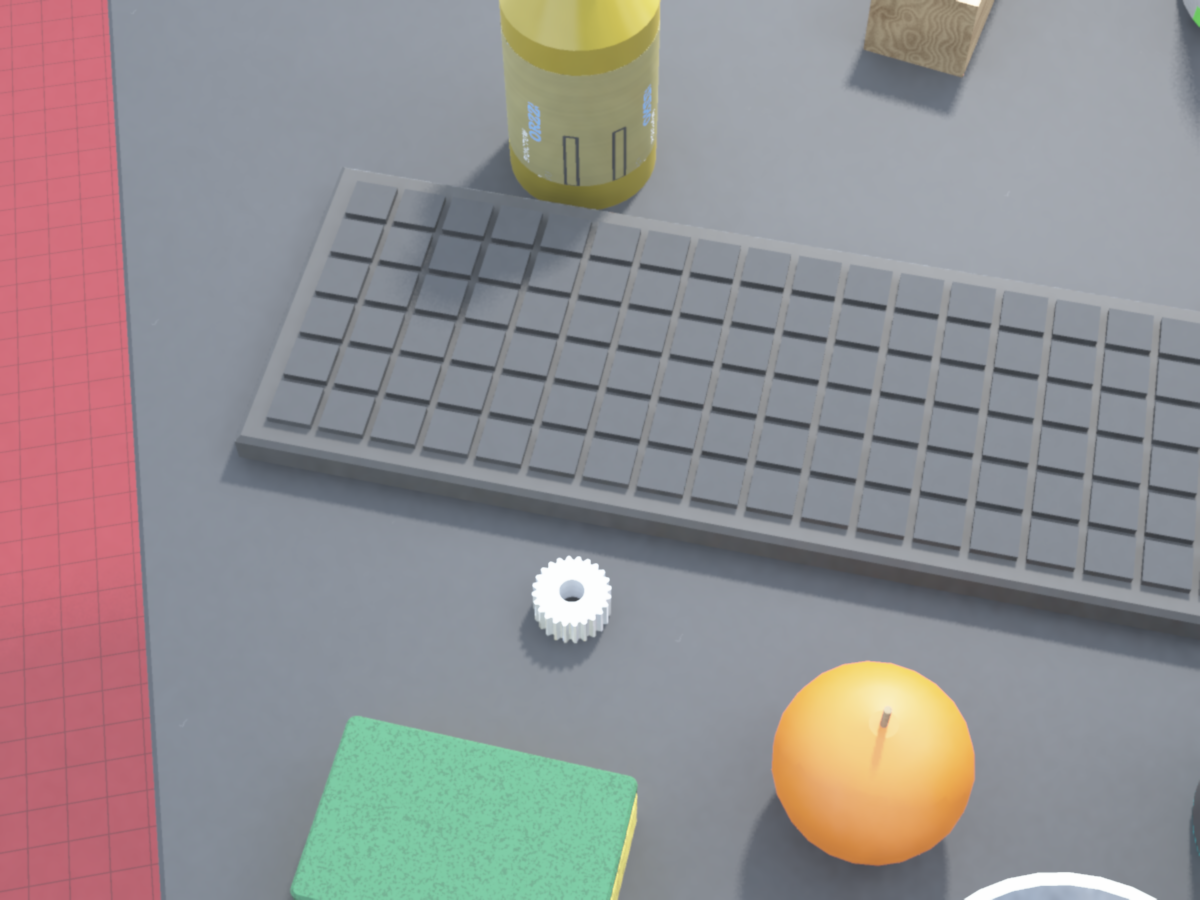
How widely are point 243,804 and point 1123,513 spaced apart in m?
0.307

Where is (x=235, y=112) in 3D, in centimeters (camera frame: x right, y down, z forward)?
(-14.8, -13.7, 75.1)

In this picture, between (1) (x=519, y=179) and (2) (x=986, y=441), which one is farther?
(1) (x=519, y=179)

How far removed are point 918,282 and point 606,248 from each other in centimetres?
11.6

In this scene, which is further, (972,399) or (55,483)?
(55,483)

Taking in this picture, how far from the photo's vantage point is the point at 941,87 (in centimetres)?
75.5

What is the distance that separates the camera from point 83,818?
5.197 ft

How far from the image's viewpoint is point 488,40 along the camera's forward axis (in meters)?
0.771

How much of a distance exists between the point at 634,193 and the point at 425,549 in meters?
0.176

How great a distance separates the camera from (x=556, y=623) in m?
0.611

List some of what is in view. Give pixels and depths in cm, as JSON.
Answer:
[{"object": "gear", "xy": [572, 585], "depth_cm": 62.3}]

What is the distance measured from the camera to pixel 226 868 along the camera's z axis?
579 millimetres

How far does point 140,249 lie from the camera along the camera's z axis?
0.713 meters

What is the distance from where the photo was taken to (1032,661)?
0.616m

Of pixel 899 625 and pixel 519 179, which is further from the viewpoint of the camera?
pixel 519 179

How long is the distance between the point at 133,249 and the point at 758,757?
312mm

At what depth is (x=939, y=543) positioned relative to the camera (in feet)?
2.039

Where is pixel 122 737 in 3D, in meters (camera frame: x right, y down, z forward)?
(-0.419, 0.252, 1.624)
